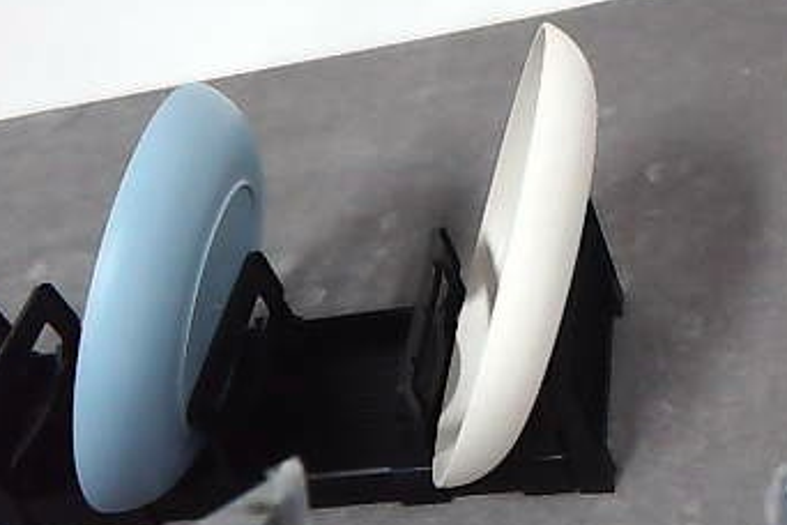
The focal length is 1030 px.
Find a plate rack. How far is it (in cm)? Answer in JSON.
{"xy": [344, 406], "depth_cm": 54.0}
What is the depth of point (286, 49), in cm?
80.7
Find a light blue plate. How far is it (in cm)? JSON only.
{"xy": [169, 291], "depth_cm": 40.5}
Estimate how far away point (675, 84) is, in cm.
65.4
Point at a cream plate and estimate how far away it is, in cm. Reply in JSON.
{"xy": [521, 242], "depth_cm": 35.1}
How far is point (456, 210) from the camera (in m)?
0.63
